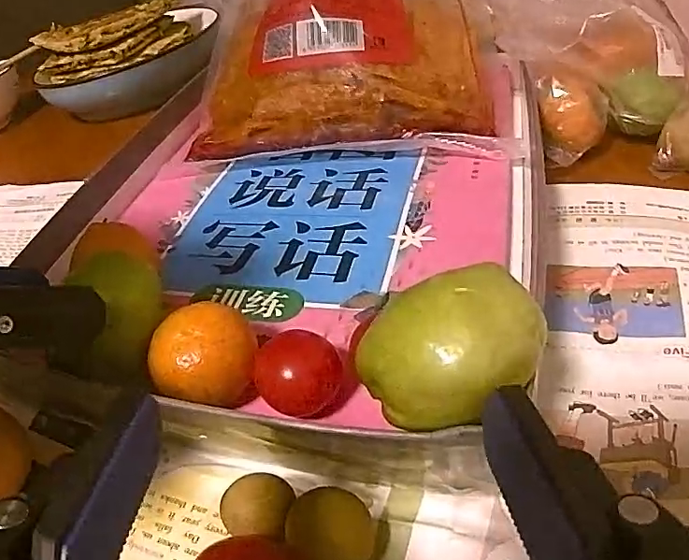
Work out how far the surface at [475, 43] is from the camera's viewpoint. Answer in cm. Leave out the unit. 31.1
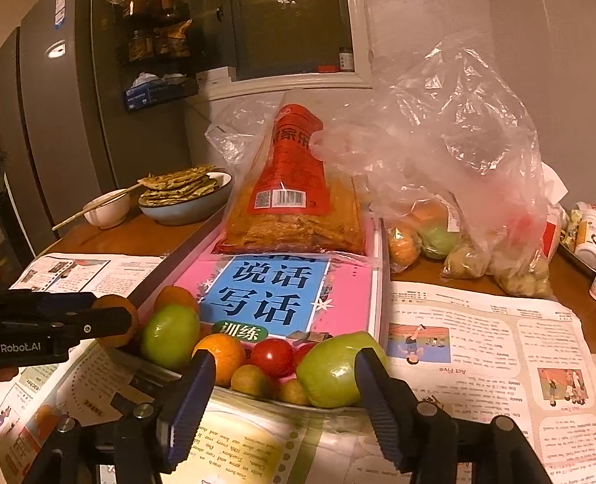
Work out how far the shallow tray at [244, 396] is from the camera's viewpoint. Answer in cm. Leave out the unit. 14.1
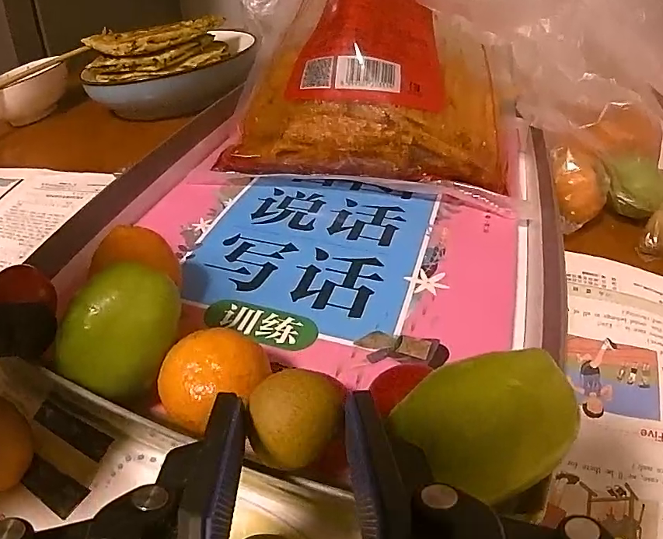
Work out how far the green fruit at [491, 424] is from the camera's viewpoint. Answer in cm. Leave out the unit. 9.9
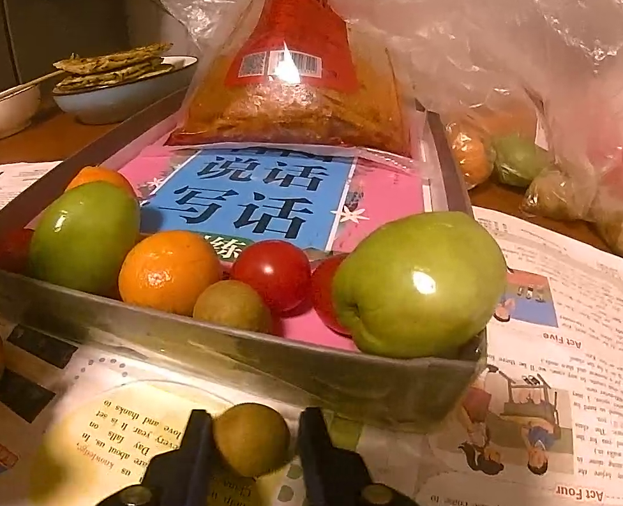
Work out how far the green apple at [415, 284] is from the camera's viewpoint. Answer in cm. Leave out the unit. 9.3
